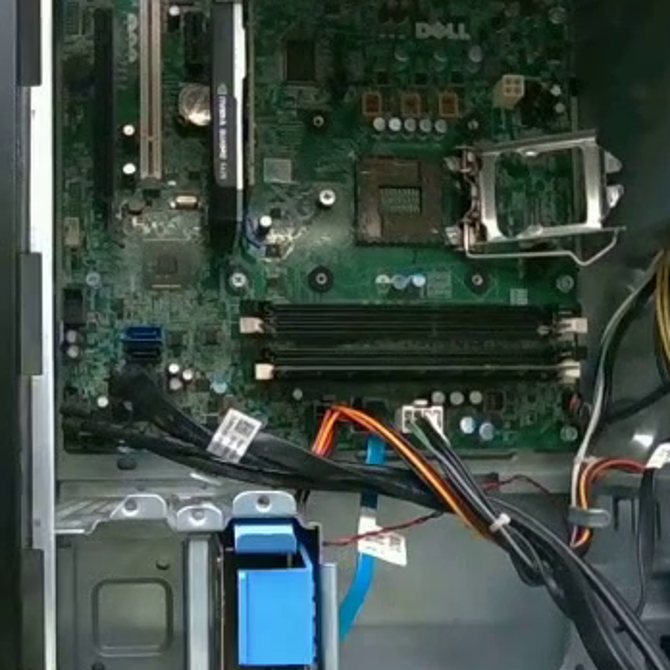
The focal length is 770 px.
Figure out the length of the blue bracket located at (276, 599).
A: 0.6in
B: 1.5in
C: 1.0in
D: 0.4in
B
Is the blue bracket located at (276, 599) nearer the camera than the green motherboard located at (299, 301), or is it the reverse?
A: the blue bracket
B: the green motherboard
A
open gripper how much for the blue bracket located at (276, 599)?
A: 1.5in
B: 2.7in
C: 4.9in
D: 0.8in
D
